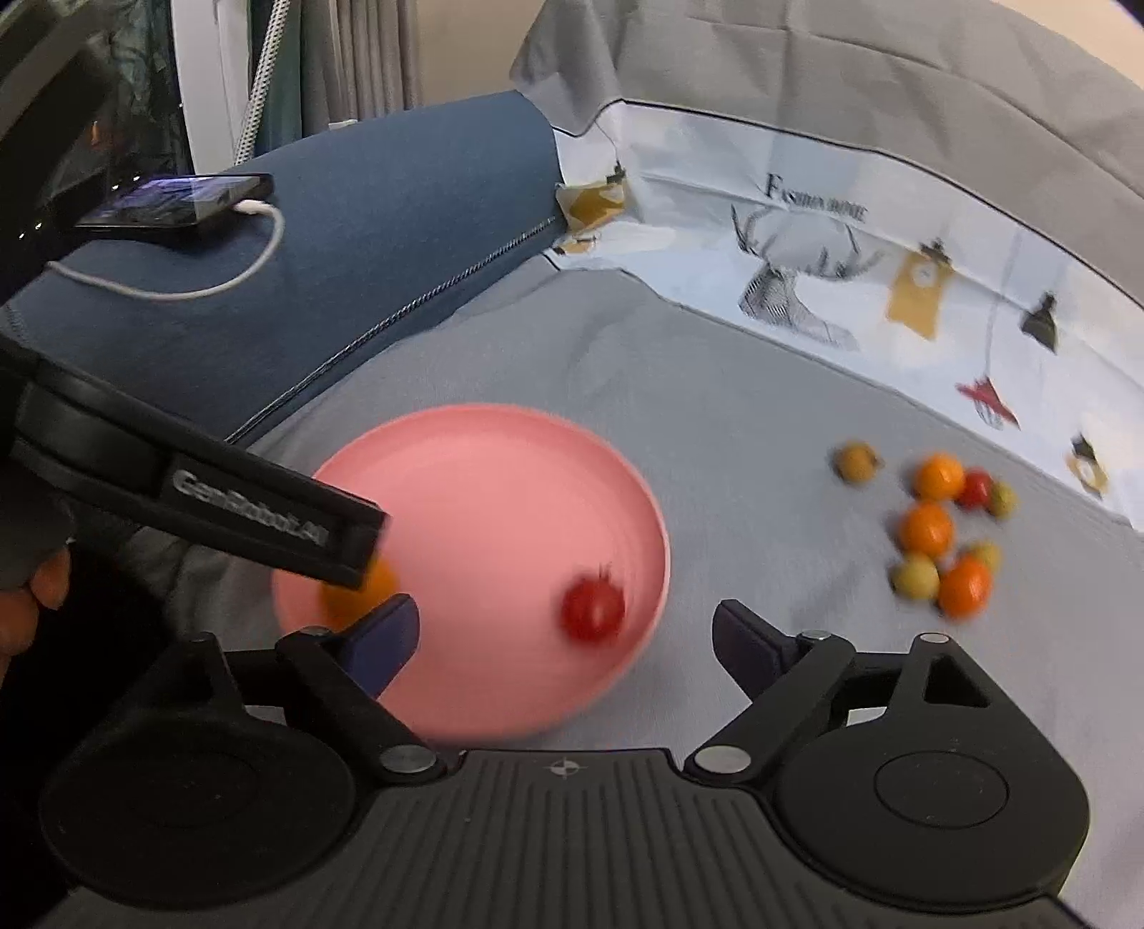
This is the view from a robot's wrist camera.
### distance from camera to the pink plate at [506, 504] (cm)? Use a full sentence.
In camera coordinates, the pink plate at [506, 504] has a depth of 29.6 cm.

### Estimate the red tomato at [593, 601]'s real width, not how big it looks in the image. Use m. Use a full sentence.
The red tomato at [593, 601] measures 0.031 m across.

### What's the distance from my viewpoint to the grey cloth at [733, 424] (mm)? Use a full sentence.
Seen from the camera, the grey cloth at [733, 424] lies at a depth of 365 mm.

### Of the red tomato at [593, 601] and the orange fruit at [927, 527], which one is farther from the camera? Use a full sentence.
Comparing the red tomato at [593, 601] and the orange fruit at [927, 527], the more distant object is the orange fruit.

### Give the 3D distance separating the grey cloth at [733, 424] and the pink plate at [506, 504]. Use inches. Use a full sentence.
The direct distance between the grey cloth at [733, 424] and the pink plate at [506, 504] works out to 6.9 in.

